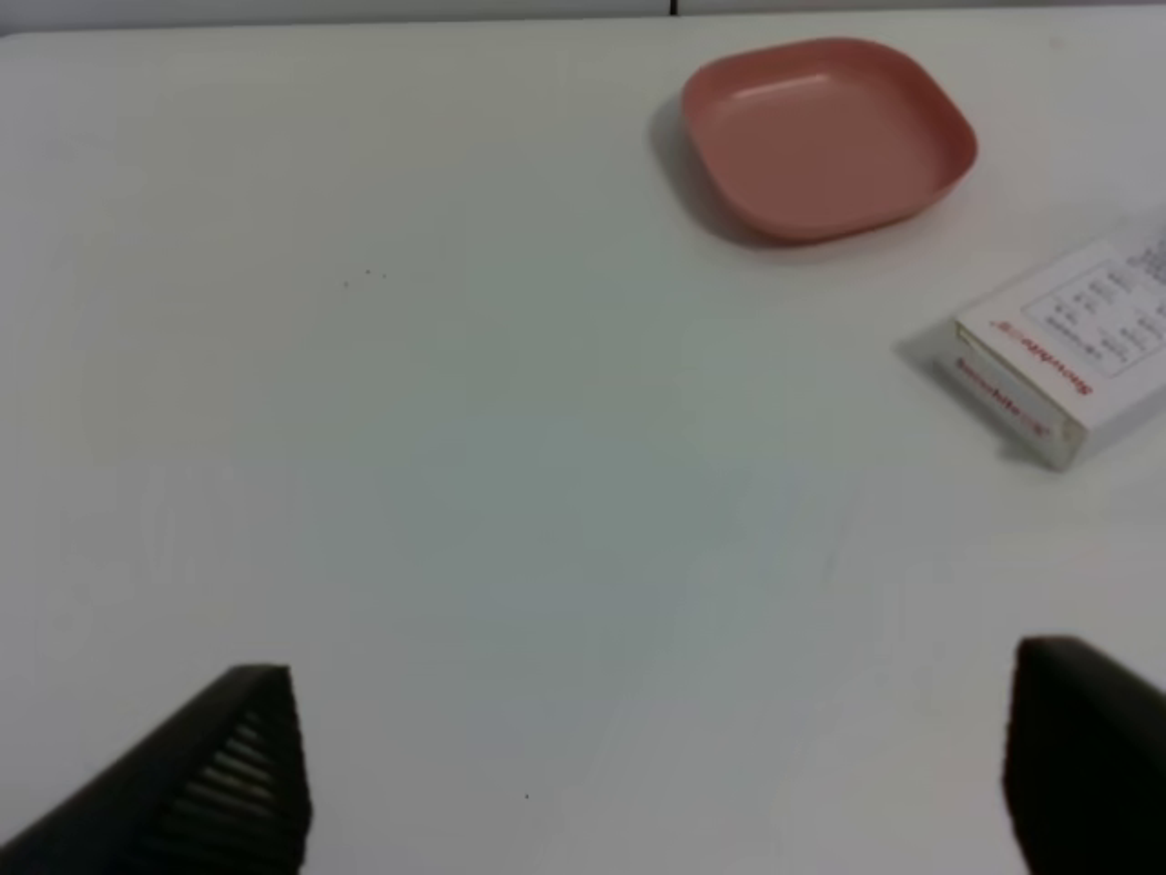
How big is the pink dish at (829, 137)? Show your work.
Real size ≈ 13.2 cm
Opposite edges: (701, 164), (958, 109)
Apparent size = √((958 − 701)² + (164 − 109)²) = 263 px
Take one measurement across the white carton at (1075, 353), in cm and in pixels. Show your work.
Real size ≈ 8.0 cm
Opposite edges: (1031, 274), (1121, 434)
Apparent size = √((1121 − 1031)² + (434 − 274)²) = 184 px
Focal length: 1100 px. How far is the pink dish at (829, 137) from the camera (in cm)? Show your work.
Depth = focal length × real size / apparent size = 1100 × 13.2 / 263 = 55.2 cm
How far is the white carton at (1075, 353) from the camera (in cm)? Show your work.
Depth = focal length × real size / apparent size = 1100 × 8.0 / 184 = 47.8 cm
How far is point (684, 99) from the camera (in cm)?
56.2
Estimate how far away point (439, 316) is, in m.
0.498
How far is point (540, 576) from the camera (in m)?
0.412
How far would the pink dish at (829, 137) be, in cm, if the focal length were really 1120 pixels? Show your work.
Depth = focal length × real size / apparent size = 1120 × 13.2 / 263 = 56.2 cm
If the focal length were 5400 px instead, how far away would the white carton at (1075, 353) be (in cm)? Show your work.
Depth = focal length × real size / apparent size = 5400 × 8.0 / 184 = 234.8 cm
